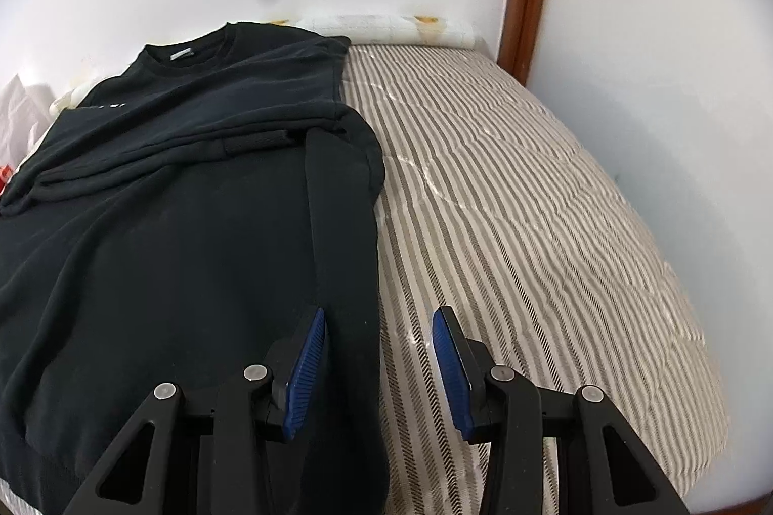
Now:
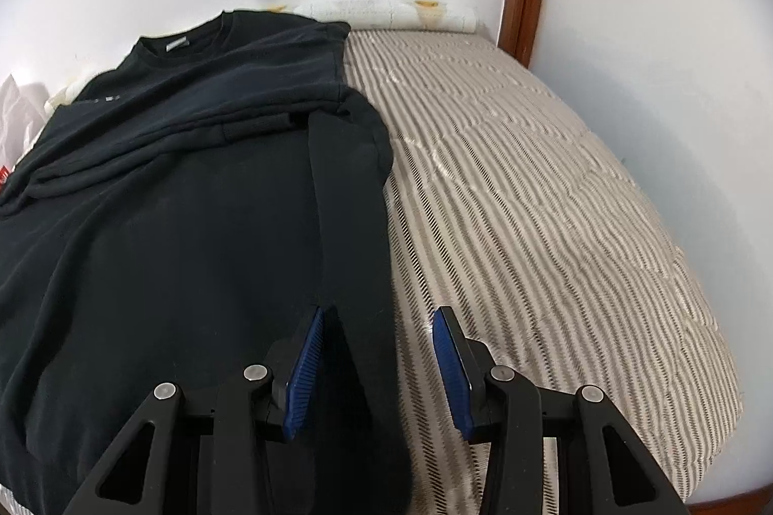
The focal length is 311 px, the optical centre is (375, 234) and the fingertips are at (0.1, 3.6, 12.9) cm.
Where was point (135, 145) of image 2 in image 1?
[140, 155]
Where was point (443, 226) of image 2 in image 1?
[431, 243]
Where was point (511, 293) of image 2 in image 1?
[493, 309]
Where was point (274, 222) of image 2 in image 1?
[271, 235]
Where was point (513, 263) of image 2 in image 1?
[498, 280]
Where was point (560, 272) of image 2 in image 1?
[544, 288]
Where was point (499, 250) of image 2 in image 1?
[484, 267]
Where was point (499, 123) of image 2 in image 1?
[491, 141]
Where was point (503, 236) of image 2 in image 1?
[488, 254]
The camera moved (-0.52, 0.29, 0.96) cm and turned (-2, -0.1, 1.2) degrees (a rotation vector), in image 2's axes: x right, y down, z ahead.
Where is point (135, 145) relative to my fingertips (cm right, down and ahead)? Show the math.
Same point in image 1: (140, 155)
Lens distortion: too large to triangulate
Depth by eye ≈ 19.9 cm
Right of the camera ≈ -20.5 cm
Down from the camera ≈ -7.6 cm
Offset = (right, down, depth) - fingertips = (-20.5, -7.6, 19.9) - (0.1, 3.6, 12.9) = (-20.6, -11.2, 7.0) cm
If I closed now, would that point be between the fingertips? no
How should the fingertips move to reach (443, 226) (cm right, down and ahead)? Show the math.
Same point in image 1: (431, 243)
Lens distortion: too large to triangulate
Depth by eye ≈ 17.4 cm
Right of the camera = (x - centre x) · depth / focal length = (443 - 375) · 17.4 / 311 = 3.8 cm
Down from the camera = (y - centre y) · depth / focal length = (226 - 234) · 17.4 / 311 = -0.4 cm
Offset = (right, down, depth) - fingertips = (3.8, -0.4, 17.4) - (0.1, 3.6, 12.9) = (3.7, -4.0, 4.5) cm
If I closed now, would that point be between the fingertips? no
